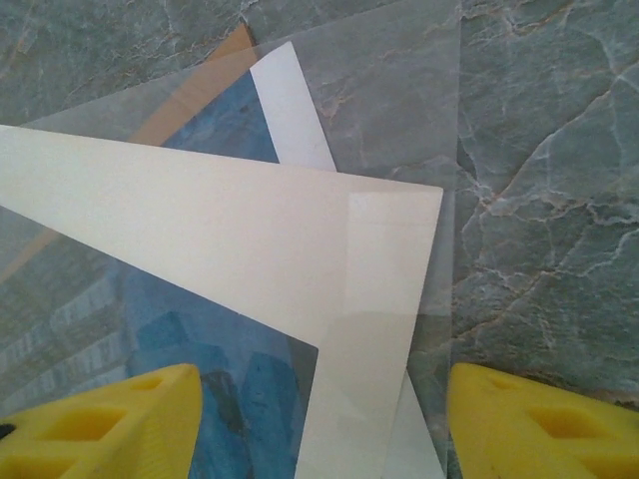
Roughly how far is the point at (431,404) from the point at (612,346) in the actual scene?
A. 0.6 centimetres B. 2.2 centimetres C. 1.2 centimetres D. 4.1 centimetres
D
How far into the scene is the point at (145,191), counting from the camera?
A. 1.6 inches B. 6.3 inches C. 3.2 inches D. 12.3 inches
B
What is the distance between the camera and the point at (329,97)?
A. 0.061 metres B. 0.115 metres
B
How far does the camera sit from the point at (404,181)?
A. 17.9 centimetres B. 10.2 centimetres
B
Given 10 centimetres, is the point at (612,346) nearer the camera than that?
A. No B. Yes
B
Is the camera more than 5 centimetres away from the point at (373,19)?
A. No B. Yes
B
